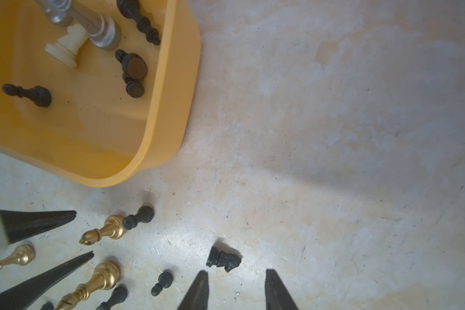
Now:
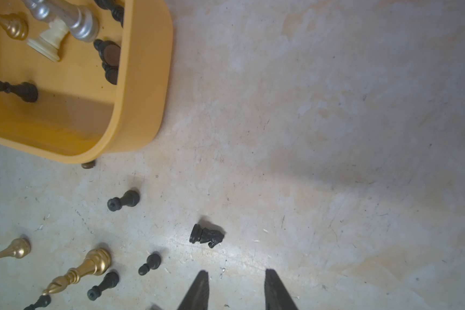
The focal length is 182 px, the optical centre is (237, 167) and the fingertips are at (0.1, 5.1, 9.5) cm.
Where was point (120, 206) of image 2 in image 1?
[136, 223]
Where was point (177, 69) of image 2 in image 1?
[201, 86]
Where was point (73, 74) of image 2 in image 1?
[91, 83]
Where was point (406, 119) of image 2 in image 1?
[438, 159]
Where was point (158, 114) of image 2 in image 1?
[180, 133]
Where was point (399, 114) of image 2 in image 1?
[432, 153]
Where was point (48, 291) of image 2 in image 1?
out of view
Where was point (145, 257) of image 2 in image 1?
[157, 274]
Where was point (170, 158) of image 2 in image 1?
[189, 177]
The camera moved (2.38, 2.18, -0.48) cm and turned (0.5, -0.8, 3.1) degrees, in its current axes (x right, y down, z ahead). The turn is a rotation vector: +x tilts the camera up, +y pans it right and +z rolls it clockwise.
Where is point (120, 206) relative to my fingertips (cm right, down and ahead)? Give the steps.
In image 1: (136, 223)
Lens distortion: small
With the camera's turn undone = (136, 223) rotated by (-0.5, 0.8, -3.1) degrees = (142, 230)
Shift in y = 230 - 206 = 24 px
Pixels from centre = 230 - 167 = 63 px
Depth = (focal length · move down - pixels from centre · move ahead) / shift = (182 · 2.18 - 63 · (-0.48)) / 24 = (396.76 - (-30.24)) / 24 = 427 / 24 = 17.8 cm
Right of the camera ≈ -11.5 cm
Down from the camera ≈ 3.5 cm
Offset = (right, down, depth) - fingertips = (-11.5, 3.5, 17.8) - (0.1, 5.1, 9.5) = (-11.6, -1.6, 8.3) cm
Between the fingers? no
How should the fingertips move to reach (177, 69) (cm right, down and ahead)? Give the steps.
In image 1: (201, 86)
Lens distortion: small
With the camera's turn undone = (201, 86) rotated by (-0.5, 0.8, -3.1) degrees = (200, 90)
Shift in x = 200 - 177 = 23 px
Pixels from centre = 200 - 237 = -37 px
Depth = (focal length · move right - pixels from centre · move ahead) / shift = (182 · 2.38 - (-37) · (-0.48)) / 23 = (433.16 - 17.76) / 23 = 415.4 / 23 = 18.1 cm
Right of the camera ≈ -6.0 cm
Down from the camera ≈ -9.2 cm
Offset = (right, down, depth) - fingertips = (-6.0, -9.2, 18.1) - (0.1, 5.1, 9.5) = (-6.1, -14.3, 8.6) cm
Between the fingers? no
